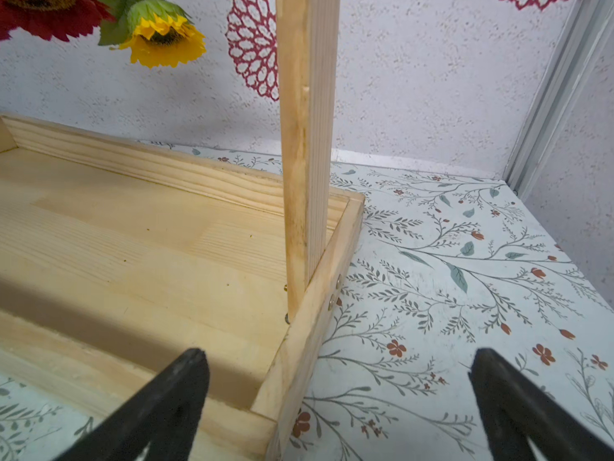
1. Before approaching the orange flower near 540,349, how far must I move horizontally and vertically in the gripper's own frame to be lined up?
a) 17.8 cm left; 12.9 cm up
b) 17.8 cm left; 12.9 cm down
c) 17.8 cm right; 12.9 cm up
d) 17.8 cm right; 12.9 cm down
d
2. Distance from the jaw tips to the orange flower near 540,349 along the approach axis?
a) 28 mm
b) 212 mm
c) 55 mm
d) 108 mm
d
